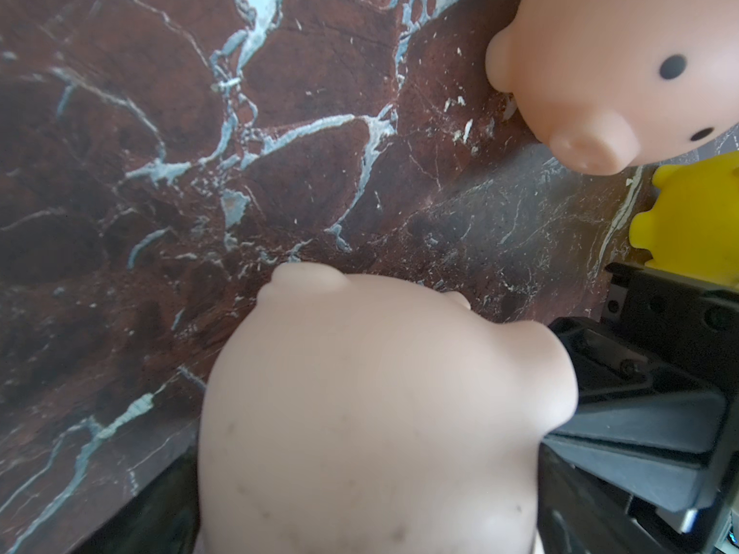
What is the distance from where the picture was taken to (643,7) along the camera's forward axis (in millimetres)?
109

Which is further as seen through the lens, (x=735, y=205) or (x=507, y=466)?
(x=735, y=205)

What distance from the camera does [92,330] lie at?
11.1 centimetres

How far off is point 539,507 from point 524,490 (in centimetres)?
1.8

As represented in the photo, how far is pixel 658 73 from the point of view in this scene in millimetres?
114

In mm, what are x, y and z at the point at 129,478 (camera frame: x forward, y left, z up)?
(125, 93, -73)

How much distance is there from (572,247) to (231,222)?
0.770ft

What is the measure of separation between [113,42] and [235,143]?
0.141 feet

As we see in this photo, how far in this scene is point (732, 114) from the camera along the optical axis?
123 millimetres

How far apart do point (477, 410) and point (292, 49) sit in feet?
0.445

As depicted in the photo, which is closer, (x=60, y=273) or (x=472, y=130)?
(x=60, y=273)

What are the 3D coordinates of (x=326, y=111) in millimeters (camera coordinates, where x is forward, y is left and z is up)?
(137, 18, 66)

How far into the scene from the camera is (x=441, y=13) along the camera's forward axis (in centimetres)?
15.6

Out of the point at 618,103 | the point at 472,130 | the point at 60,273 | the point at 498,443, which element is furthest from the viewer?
the point at 472,130

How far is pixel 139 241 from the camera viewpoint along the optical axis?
0.372ft

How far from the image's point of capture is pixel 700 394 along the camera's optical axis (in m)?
0.110

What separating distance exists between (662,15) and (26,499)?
0.861 feet

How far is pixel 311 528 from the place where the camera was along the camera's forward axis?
6.5 cm

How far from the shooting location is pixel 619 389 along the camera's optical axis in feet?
0.390

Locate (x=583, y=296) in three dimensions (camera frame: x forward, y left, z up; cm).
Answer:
(26.1, -17.0, -1.5)

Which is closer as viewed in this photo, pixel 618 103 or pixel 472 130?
pixel 618 103

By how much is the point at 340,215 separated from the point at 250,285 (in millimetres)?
49

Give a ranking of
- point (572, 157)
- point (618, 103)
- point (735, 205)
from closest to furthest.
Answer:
point (618, 103), point (572, 157), point (735, 205)
